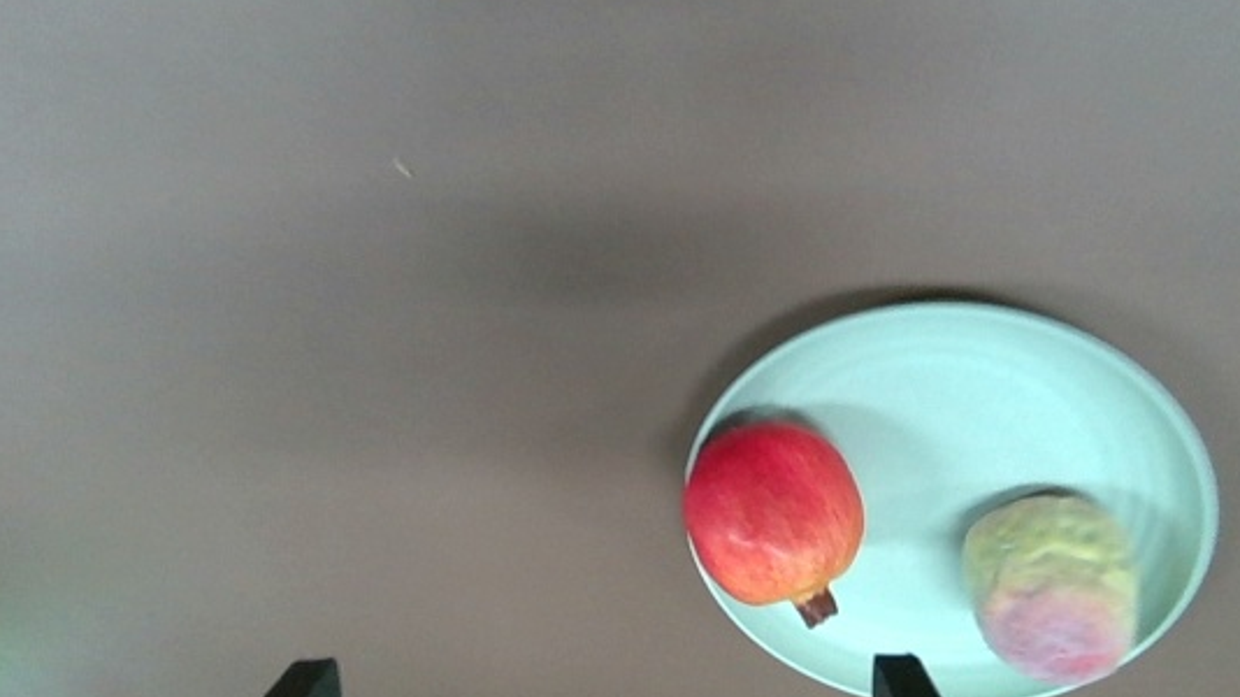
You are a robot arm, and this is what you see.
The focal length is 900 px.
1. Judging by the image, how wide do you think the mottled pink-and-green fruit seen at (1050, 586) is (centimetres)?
Best guess: 6cm.
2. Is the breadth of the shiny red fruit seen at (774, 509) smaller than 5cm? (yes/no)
No
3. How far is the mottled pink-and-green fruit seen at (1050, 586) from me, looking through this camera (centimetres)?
Approximately 35cm.
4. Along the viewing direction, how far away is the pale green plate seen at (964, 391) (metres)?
Close to 0.38m.
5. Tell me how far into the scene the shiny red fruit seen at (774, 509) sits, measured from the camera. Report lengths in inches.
Approximately 14in.
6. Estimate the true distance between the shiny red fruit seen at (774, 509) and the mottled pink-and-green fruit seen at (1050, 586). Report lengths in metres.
0.11m
